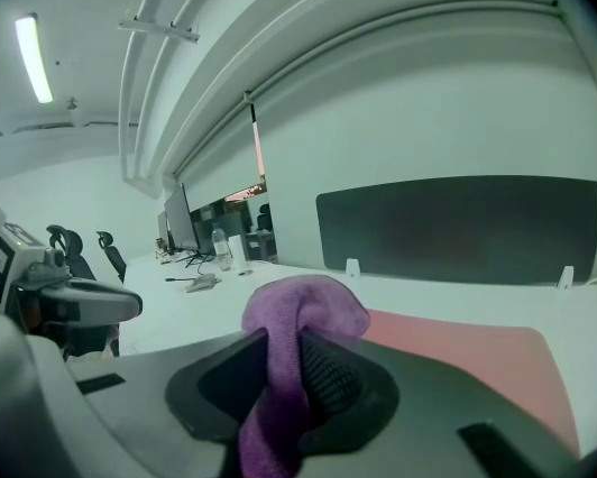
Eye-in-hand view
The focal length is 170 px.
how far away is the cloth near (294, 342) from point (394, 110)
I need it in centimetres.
It comes to 78.4 cm.

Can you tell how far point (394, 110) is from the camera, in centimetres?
Somewhere near 51.4 cm.

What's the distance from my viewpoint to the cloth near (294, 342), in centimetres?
Roughly 9.5 cm from the viewpoint.

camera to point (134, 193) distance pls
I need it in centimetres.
193.6 cm from the camera.

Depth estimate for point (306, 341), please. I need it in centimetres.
Looks like 9.0 cm.

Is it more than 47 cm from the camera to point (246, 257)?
Yep.

